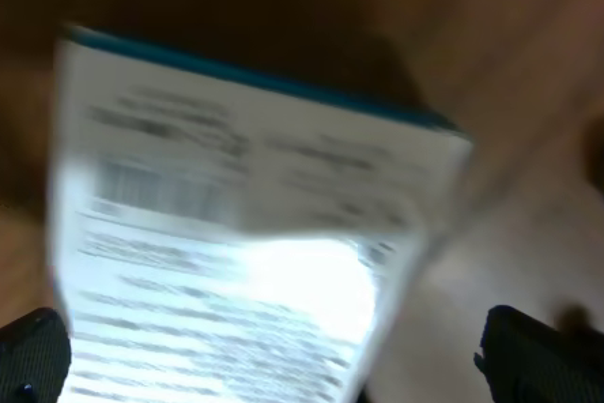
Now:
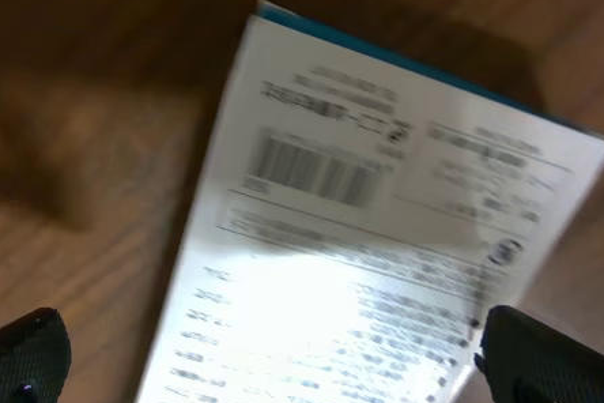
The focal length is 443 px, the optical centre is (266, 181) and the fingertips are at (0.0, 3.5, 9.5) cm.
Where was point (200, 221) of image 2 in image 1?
[61, 245]
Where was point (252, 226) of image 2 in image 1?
[112, 248]
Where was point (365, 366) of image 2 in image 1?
[257, 372]
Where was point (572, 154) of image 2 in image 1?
[427, 154]
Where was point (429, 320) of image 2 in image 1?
[313, 326]
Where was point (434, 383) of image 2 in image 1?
[331, 384]
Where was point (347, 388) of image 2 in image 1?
[244, 393]
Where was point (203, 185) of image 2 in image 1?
[55, 211]
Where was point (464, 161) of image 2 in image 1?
[313, 169]
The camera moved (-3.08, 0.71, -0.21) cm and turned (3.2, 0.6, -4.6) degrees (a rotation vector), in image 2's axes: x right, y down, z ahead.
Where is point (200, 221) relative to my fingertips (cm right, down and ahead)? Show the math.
Same point in image 1: (61, 245)
Lens distortion: small
With the camera's turn undone = (61, 245) rotated by (-3.2, -0.6, 4.6) degrees = (48, 254)
Disparity in x = 48 - 200 = -152 px
Pixels from centre = 48 - 266 = -218 px
Depth = (focal length · move right - pixels from centre · move ahead) / disparity = (443 · (-3.08) - (-218) · (-0.21)) / (-152) = (-1364.44 - 45.78) / (-152) = -1410.22 / (-152) = 9.3 cm
Right of the camera = (x - centre x) · depth / focal length = (200 - 266) · 9.3 / 443 = -1.4 cm
Down from the camera = (y - centre y) · depth / focal length = (221 - 181) · 9.3 / 443 = 0.8 cm
Offset = (right, down, depth) - fingertips = (-1.4, 0.8, 9.3) - (0.0, 3.5, 9.5) = (-1.4, -2.7, -0.2) cm
Would closing now pinch that exact spot? no
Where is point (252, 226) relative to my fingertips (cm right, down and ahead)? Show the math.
Same point in image 1: (112, 248)
Lens distortion: small
With the camera's turn undone = (112, 248) rotated by (-3.2, -0.6, 4.6) degrees = (99, 261)
Disparity in x = 99 - 252 = -153 px
Pixels from centre = 99 - 266 = -167 px
Depth = (focal length · move right - pixels from centre · move ahead) / disparity = (443 · (-3.08) - (-167) · (-0.21)) / (-153) = (-1364.44 - 35.07) / (-153) = -1399.51 / (-153) = 9.1 cm
Right of the camera = (x - centre x) · depth / focal length = (252 - 266) · 9.1 / 443 = -0.3 cm
Down from the camera = (y - centre y) · depth / focal length = (226 - 181) · 9.1 / 443 = 0.9 cm
Offset = (right, down, depth) - fingertips = (-0.3, 0.9, 9.1) - (0.0, 3.5, 9.5) = (-0.3, -2.6, -0.4) cm
Would closing now pinch that exact spot? no
